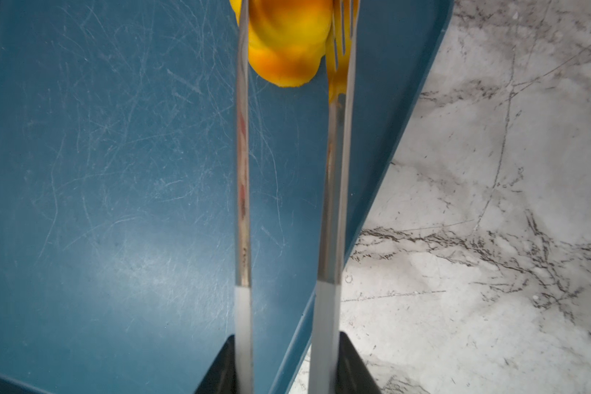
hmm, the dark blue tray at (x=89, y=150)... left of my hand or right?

Left, that's it.

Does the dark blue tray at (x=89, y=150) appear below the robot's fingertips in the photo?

No.

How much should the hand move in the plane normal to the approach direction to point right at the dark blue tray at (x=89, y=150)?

It's 0.135m left and 0.048m up.

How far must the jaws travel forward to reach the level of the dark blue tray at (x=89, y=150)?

Roughly 0.102m.

